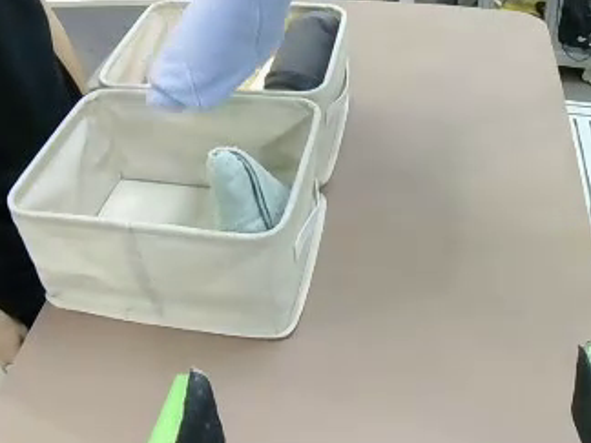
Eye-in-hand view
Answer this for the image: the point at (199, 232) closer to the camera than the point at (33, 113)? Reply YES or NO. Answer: YES
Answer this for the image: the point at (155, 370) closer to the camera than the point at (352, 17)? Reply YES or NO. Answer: YES
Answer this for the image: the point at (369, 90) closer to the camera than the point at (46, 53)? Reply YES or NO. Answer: NO
